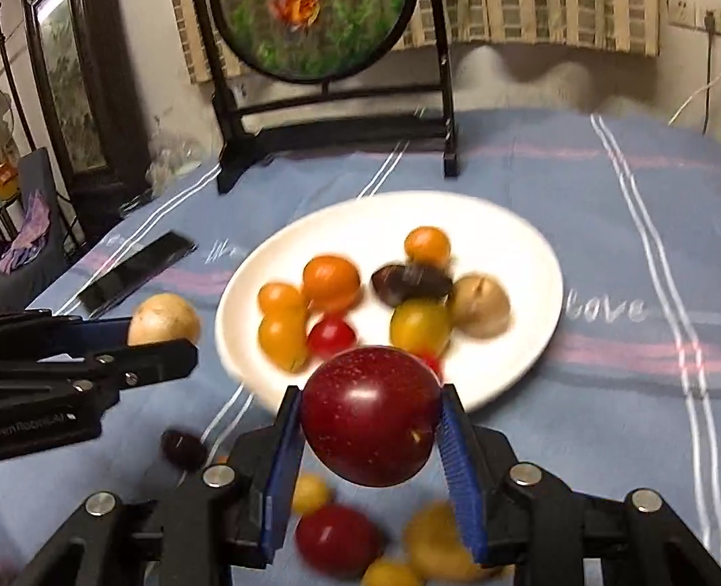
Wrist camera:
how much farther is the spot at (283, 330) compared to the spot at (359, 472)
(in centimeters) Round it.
Roughly 17cm.

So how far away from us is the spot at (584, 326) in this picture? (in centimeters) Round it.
Roughly 26cm.

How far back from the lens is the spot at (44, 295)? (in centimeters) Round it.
Roughly 43cm.

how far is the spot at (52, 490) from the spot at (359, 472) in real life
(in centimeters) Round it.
Roughly 29cm.

